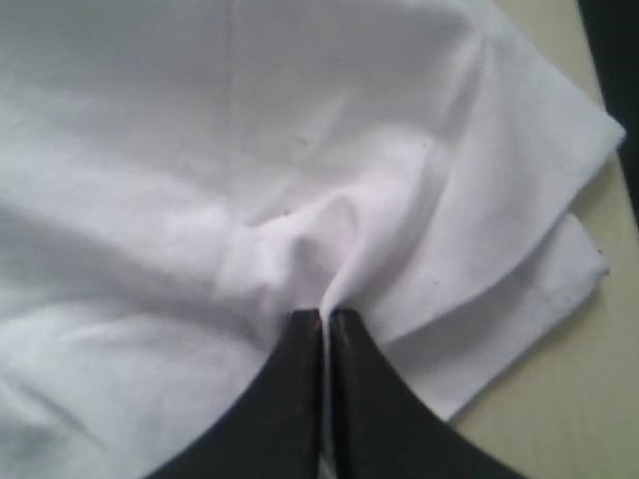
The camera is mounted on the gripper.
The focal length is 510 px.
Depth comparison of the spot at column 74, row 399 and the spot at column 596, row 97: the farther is the spot at column 596, row 97.
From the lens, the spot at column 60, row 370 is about 120 millimetres away.
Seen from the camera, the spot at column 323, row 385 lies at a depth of 107 millimetres.
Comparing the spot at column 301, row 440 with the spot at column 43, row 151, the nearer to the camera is the spot at column 301, row 440.
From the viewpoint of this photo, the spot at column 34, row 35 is 127 millimetres away.
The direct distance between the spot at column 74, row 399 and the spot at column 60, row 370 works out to 7 millimetres.
